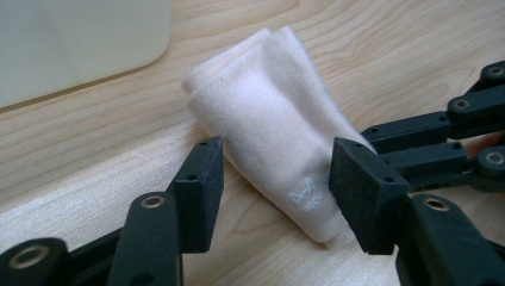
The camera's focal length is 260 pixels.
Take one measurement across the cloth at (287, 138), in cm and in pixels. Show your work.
True span ≈ 9.5 cm
Opposite edges: (228, 50), (354, 238)
Apparent span = sqrt((354 - 228)^2 + (238 - 50)^2) = 226 px
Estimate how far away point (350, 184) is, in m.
0.080
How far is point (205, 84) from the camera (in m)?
0.090
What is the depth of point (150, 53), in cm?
13.4
